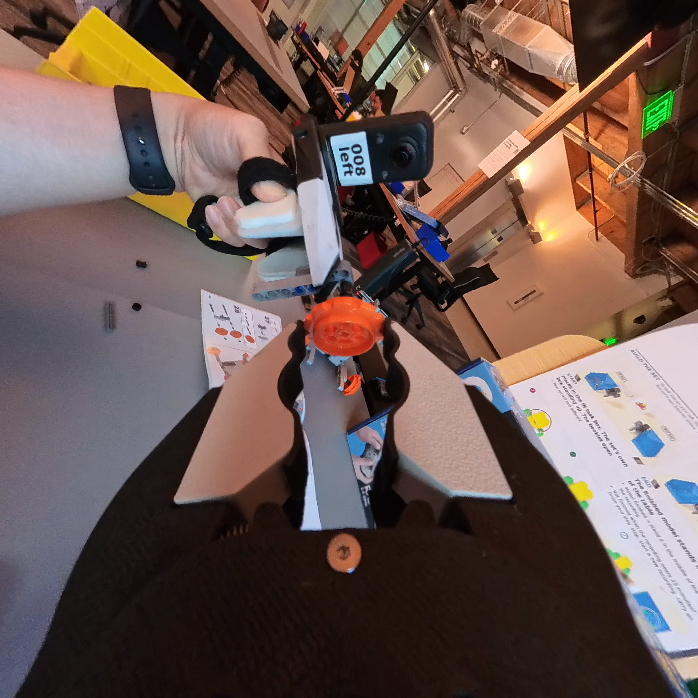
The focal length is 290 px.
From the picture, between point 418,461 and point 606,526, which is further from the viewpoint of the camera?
point 606,526

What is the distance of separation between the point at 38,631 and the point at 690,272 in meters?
7.113

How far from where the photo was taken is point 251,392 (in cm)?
9.0

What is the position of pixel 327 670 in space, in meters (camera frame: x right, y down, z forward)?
(-0.003, 0.042, 0.039)

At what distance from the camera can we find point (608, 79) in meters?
2.558

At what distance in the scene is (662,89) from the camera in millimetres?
2749

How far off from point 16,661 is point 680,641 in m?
0.514

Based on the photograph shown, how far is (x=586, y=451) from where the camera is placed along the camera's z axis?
0.354 metres

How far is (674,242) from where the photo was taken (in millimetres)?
4728

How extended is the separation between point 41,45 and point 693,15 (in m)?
4.428

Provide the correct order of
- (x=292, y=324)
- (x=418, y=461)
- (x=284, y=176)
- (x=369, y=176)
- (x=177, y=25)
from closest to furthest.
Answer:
(x=418, y=461)
(x=292, y=324)
(x=284, y=176)
(x=369, y=176)
(x=177, y=25)

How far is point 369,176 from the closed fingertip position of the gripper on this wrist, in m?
0.165

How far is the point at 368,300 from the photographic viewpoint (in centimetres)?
47.5

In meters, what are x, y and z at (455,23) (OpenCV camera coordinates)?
(1.799, -5.502, 4.955)

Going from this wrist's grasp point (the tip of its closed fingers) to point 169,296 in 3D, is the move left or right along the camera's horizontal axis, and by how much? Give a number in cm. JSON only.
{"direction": "left", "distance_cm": 20.9}

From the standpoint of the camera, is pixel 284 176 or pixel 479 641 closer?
pixel 479 641

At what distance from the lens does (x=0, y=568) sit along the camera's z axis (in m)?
0.164

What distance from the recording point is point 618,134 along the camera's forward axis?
13.434 ft

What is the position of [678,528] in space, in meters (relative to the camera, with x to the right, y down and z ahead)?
(0.339, 0.185, 0.301)

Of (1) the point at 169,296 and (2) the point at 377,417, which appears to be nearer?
(1) the point at 169,296

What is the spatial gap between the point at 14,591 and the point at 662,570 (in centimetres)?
52.9

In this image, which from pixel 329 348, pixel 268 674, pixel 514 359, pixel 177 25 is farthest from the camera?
pixel 177 25

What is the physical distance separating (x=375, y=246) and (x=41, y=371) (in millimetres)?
3138

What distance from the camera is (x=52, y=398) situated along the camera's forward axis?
0.718 ft

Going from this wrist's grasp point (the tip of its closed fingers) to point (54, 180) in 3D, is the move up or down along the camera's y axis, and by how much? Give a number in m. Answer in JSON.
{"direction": "up", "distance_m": 0.100}

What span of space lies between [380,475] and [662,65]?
4387 millimetres

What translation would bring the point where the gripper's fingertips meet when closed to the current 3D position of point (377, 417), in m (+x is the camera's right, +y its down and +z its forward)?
(0.041, 0.109, 0.256)
